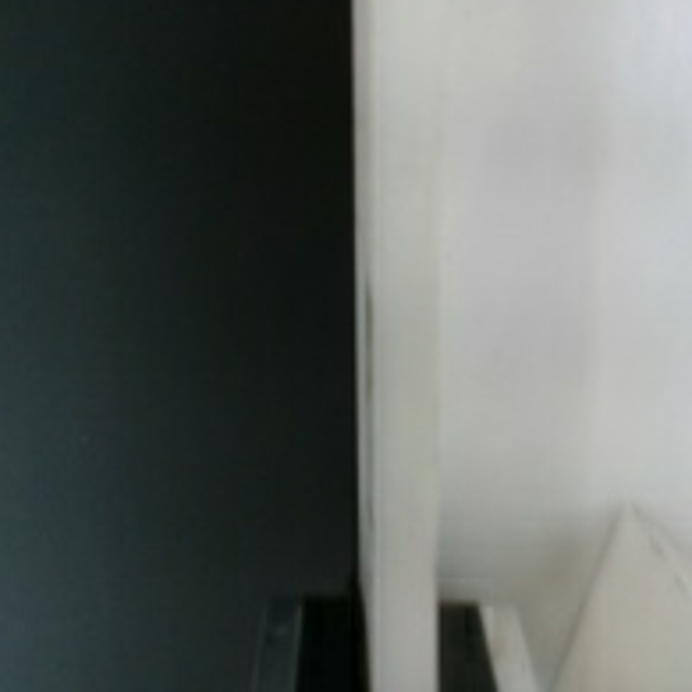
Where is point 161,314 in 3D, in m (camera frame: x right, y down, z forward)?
(-0.044, -0.004, 0.134)

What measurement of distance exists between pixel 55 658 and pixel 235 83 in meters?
0.089

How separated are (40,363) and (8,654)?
0.041 m

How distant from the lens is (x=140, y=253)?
5.21 inches

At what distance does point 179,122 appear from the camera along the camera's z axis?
0.131m

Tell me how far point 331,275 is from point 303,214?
1.1 centimetres

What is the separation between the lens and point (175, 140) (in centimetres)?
13.1

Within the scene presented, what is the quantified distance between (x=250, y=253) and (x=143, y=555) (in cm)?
4.9

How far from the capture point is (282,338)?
13.7cm

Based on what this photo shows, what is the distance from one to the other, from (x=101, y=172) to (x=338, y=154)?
0.055 m

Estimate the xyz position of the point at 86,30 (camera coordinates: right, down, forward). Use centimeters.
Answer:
(-5.8, -4.0, 12.8)

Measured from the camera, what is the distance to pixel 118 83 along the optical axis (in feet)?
0.424

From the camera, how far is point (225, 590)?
14.0 centimetres

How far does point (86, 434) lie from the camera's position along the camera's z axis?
134 millimetres

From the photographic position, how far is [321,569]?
0.142m

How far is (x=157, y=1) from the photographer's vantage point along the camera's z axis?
12.9cm

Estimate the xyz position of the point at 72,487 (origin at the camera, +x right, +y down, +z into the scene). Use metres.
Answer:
(-0.065, 0.019, 0.134)
